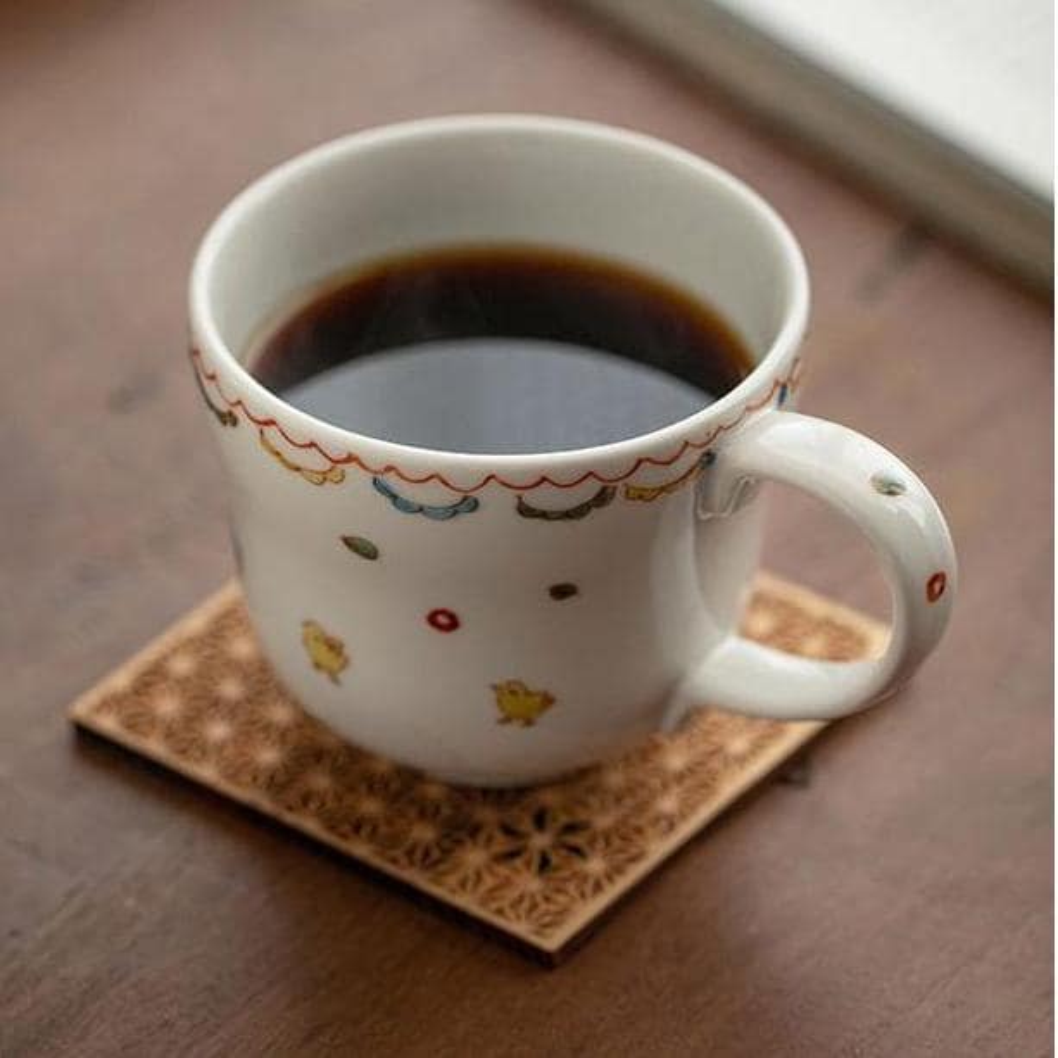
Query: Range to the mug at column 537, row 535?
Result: 41.1 centimetres
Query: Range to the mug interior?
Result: 46.8 centimetres
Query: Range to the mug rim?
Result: 40.4 centimetres
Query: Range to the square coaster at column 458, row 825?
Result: 45.4 centimetres
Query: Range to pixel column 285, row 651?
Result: 44.8 centimetres
